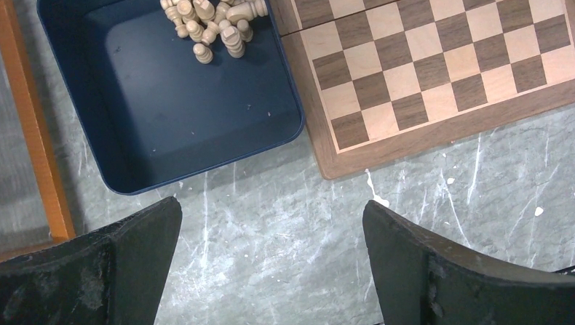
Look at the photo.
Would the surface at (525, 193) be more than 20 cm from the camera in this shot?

Yes.

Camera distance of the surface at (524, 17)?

30.2 cm.

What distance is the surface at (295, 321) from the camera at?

34.4 cm.

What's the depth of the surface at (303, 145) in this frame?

32.9 cm.

